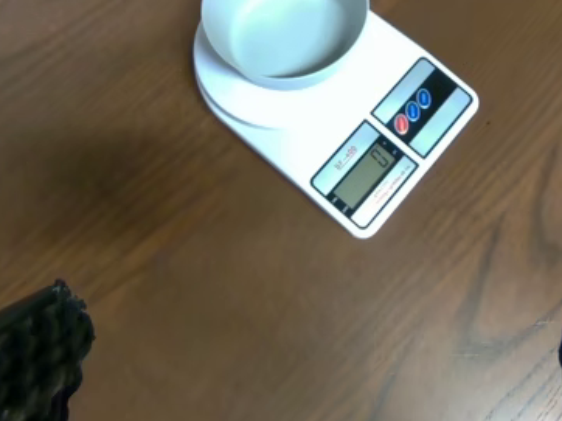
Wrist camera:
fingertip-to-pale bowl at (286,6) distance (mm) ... 347
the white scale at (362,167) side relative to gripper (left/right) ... right
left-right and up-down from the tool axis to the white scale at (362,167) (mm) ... 26 right and 115 down
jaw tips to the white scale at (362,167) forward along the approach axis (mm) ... 270
